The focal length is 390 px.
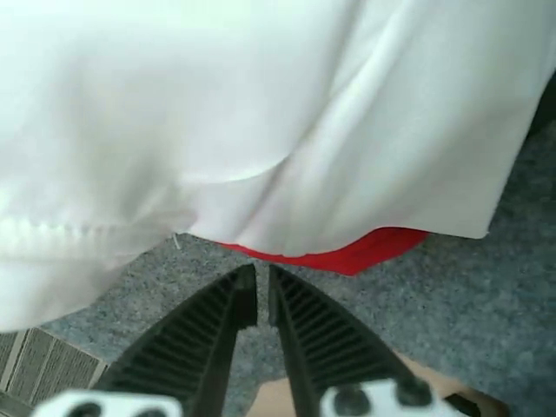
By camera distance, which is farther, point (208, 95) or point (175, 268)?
point (175, 268)

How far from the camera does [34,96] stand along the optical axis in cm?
7.3

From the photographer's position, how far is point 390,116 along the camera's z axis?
0.353 feet

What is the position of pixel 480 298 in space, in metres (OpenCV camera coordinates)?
(0.099, 0.043, 0.191)

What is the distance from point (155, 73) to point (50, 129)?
0.90 inches

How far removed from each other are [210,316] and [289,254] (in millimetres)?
37

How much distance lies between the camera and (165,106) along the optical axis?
0.278ft

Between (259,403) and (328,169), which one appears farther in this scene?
(259,403)

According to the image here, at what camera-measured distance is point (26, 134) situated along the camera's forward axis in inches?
2.97

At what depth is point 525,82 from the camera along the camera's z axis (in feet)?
0.358

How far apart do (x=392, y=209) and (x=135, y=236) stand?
80mm

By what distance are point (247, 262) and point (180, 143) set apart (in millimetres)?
119

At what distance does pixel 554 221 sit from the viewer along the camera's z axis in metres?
0.181

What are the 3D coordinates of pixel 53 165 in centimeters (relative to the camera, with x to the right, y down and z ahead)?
(-4.5, -0.9, 8.0)

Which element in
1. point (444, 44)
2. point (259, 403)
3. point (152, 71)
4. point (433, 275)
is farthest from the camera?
point (259, 403)

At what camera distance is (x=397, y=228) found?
156 mm

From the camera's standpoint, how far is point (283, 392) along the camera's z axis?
0.720 feet

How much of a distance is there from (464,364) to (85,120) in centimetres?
20.1

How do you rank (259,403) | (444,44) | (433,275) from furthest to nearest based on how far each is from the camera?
(259,403), (433,275), (444,44)

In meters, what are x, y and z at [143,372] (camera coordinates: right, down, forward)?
(-0.028, 0.035, 0.084)

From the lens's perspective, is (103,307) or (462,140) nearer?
(462,140)

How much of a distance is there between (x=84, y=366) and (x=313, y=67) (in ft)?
3.622

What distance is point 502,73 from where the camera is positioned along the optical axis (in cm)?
10.6
